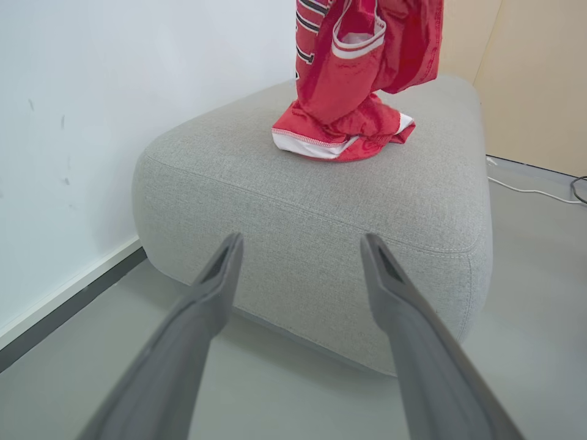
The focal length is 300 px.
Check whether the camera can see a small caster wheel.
no
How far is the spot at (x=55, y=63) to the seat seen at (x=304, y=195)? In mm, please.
411 mm
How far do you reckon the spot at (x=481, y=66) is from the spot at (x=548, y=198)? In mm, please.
595 mm
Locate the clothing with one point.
(x=343, y=104)
